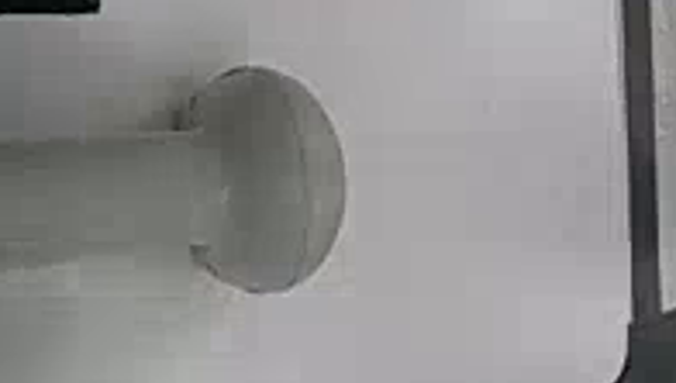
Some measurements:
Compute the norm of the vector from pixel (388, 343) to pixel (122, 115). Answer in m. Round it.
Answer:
It comes to 0.17 meters.
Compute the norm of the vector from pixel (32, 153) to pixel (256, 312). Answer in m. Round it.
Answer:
It comes to 0.12 meters.
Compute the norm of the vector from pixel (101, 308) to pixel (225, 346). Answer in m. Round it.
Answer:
It comes to 0.05 meters.
